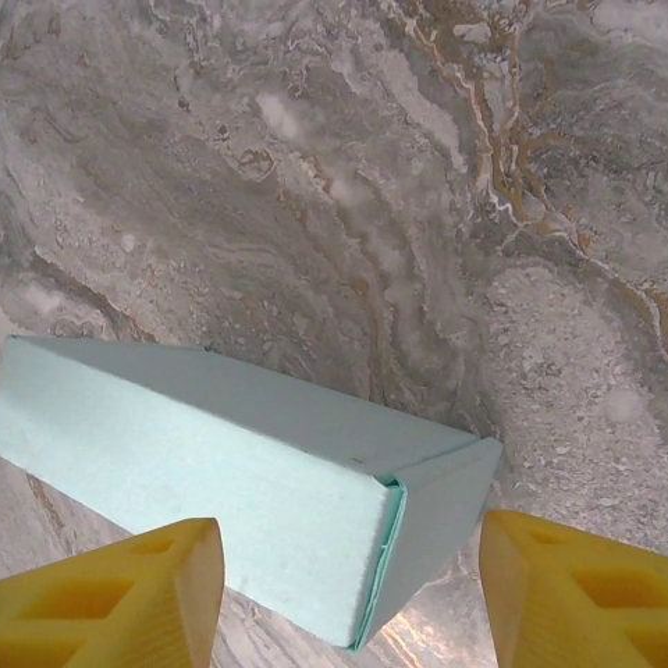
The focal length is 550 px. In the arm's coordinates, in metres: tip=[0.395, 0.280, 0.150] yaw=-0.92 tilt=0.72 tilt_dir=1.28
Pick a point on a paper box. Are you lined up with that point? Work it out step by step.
Paper box: pixel (345, 497)
Spot straight below the gripper: (430, 500)
Gap right in the image ~ -0.015 m
Gap up in the image ~ 0.002 m
Image right, in the arm's axes = (cos(yaw), sin(yaw)) = (cos(-0.92), sin(-0.92)) = (0.606, -0.796)
Image up, in the arm's axes = (-sin(yaw), cos(yaw)) = (0.796, 0.606)
Move = gap right * image right + gap up * image up = -0.015 * (0.606, -0.796) + 0.002 * (0.796, 0.606) = (-0.007, 0.013) m
Goal = tip + move = (0.395, 0.280) + (-0.007, 0.013) = (0.388, 0.293) m
Distance to move = sqrt((-0.007)**2 + 0.013**2) = 0.015 m
Lined up (within 0.02 m)? 0.015 < 0.02, so yes
